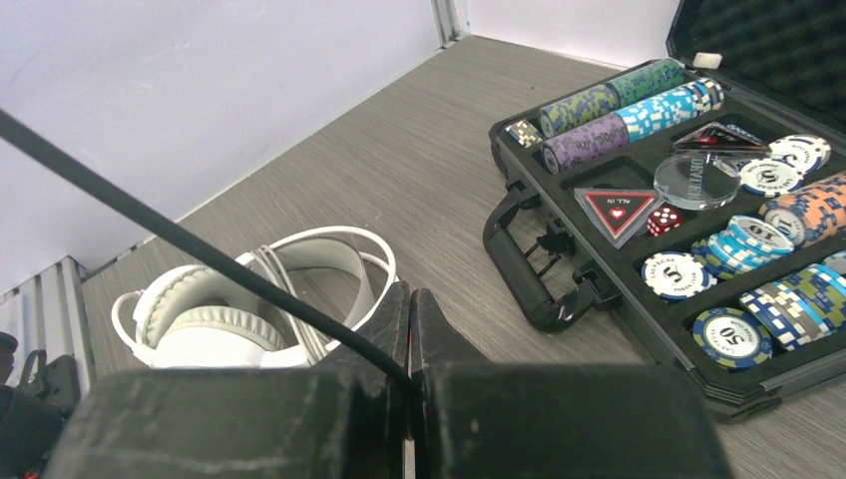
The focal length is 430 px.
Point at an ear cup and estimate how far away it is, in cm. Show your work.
Pixel: (230, 319)
Opposite edges: (176, 317), (279, 333)
Size in the image = sqrt((279 - 176)^2 + (333 - 317)^2) = 104 px
True size: about 7.7 cm
Depth = focal length * true size / size in the image = 430 * 7.7 / 104 = 31.8 cm
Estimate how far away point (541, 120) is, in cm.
44.8
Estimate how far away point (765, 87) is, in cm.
38.0
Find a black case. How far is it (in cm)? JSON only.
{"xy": [779, 42], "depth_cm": 36.7}
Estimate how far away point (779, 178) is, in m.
0.317
